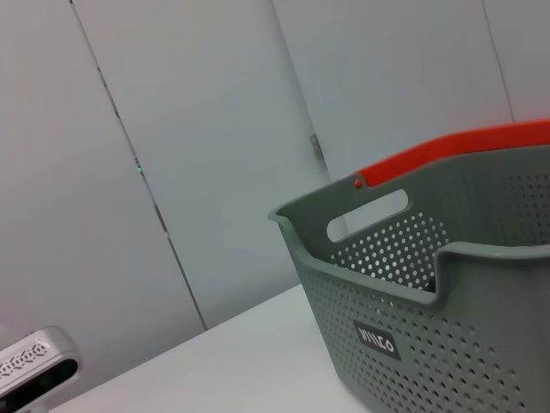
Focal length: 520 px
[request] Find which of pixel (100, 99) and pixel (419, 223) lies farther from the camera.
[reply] Between pixel (419, 223) and pixel (100, 99), the one that lies farther from the camera is pixel (100, 99).
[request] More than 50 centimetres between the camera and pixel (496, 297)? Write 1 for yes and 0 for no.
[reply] 0
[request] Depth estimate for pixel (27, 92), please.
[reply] In camera coordinates, pixel (27, 92) has a depth of 76.9 centimetres.
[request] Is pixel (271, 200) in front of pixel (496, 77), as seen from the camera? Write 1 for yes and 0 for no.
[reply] 0
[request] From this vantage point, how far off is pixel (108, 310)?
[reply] The range from the camera to pixel (108, 310) is 84.8 centimetres.
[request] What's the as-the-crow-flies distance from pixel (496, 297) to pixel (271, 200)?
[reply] As the crow flies, pixel (496, 297) to pixel (271, 200) is 65.6 centimetres.
